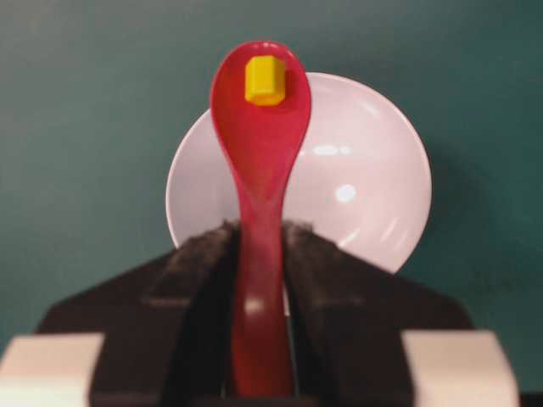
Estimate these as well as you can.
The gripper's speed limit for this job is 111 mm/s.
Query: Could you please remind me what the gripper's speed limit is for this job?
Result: The gripper's speed limit for this job is 111 mm/s.
Query: Camera distance of the bowl at pixel (365, 178) in centimetres? Digits only.
Result: 36.4
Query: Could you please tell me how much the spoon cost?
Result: I'm sorry, but I can't tell the spoon's price from this photo.
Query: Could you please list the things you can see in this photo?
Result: There is a red spoon, a small yellow block, a white round dish, a dark gripper with light-coloured tips, and a dark green surface.
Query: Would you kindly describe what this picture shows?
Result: A dark gripper with pale tips is at the bottom of the view, with a red spoon carrying a small yellow block above or near a shiny white dish on a dark green surface.
